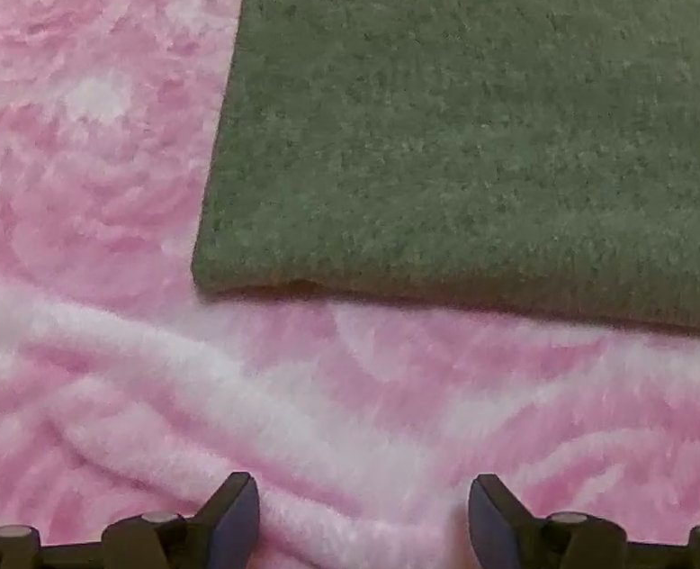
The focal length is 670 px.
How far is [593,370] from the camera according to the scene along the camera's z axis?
19.6 cm

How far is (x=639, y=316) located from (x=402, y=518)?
0.095 metres

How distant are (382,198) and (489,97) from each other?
0.048m

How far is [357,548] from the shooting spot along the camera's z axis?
0.180 metres

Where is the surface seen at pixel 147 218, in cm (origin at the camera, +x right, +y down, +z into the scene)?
(-6.6, -2.2, 21.4)

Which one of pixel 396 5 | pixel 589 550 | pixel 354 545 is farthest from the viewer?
pixel 396 5

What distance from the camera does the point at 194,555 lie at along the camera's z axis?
0.100 m

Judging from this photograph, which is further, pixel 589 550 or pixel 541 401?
pixel 541 401

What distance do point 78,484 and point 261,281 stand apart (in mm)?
84

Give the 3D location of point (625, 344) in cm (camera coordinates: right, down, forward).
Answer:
(8.6, 1.8, 19.8)

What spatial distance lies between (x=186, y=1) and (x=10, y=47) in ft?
0.247

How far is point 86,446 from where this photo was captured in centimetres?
19.1

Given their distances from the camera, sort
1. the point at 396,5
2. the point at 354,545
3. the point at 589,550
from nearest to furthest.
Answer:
the point at 589,550, the point at 354,545, the point at 396,5

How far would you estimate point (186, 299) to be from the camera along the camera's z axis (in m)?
0.205

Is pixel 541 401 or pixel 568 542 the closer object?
pixel 568 542

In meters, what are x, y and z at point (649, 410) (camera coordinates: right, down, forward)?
(0.093, 0.038, 0.191)

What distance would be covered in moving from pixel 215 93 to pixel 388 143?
6.9cm

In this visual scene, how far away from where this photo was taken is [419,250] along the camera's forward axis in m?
0.188

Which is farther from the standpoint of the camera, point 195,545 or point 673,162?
point 673,162

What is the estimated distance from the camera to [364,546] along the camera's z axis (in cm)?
18.0

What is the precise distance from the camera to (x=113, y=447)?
191 mm

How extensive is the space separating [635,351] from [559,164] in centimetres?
6.3

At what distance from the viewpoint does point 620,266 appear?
0.633 ft
